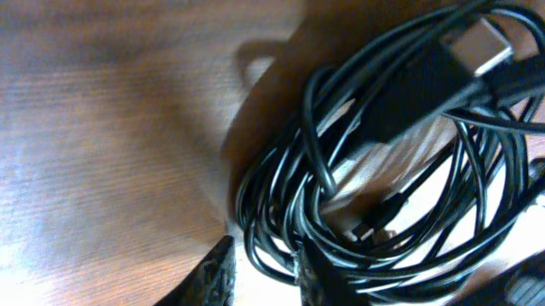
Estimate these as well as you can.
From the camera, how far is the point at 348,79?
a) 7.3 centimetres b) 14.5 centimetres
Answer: a) 7.3 centimetres
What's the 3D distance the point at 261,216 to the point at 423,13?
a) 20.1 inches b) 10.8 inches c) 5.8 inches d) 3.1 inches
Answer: d) 3.1 inches
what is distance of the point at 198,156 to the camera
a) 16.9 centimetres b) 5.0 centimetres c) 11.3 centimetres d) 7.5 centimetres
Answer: d) 7.5 centimetres
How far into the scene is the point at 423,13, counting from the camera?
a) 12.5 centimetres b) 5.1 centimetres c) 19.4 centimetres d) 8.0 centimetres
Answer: d) 8.0 centimetres
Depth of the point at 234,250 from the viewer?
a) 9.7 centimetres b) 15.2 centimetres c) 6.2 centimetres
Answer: a) 9.7 centimetres
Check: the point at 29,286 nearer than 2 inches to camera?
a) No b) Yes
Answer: a) No
